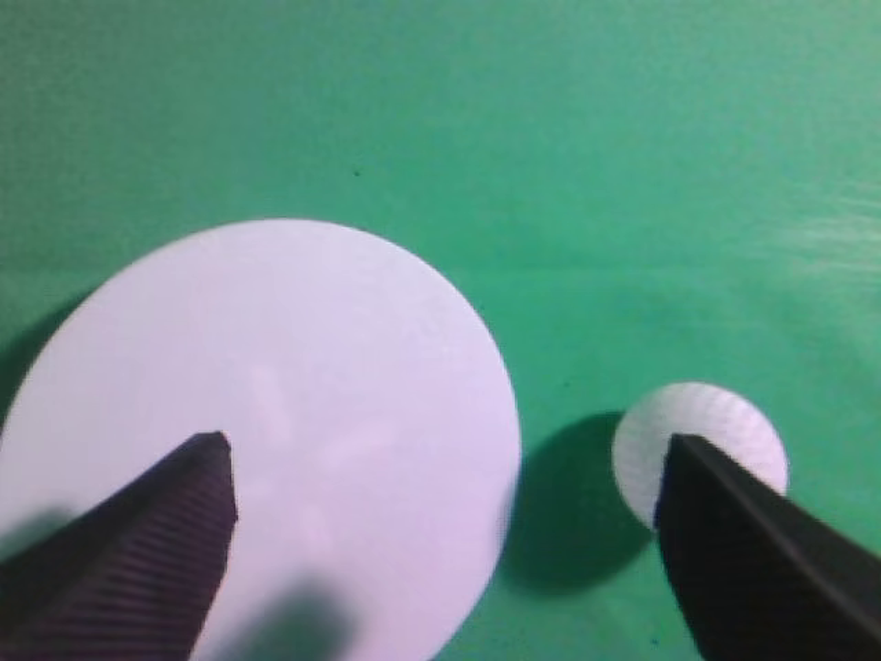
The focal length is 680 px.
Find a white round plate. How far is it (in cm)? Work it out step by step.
Location: (300, 338)
Edges: (76, 313), (491, 574)
Size in pixels = sqrt((491 - 76)^2 + (574 - 313)^2) = 490 px
Physical size ≈ 11.9 cm
Distance = focal length * physical size / size in pixels = 680 * 11.9 / 490 = 16.5 cm
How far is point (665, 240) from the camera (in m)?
0.199
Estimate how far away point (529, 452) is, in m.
0.186
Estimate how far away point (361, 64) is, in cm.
18.4
